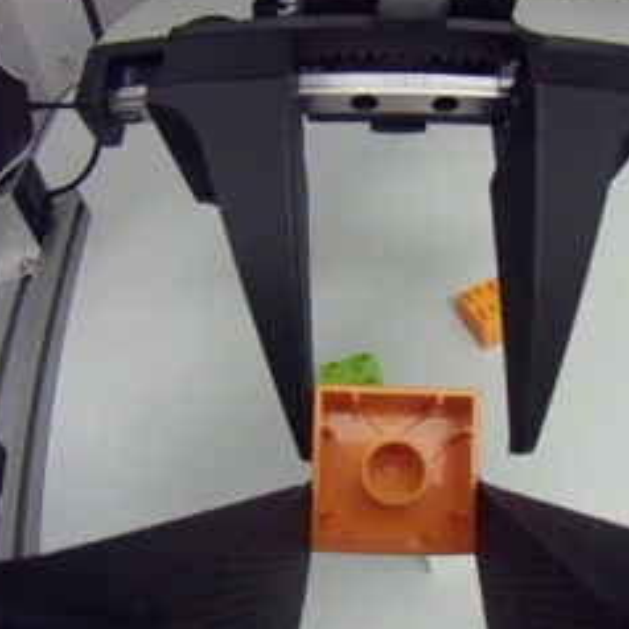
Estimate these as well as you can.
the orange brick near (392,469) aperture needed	32 millimetres
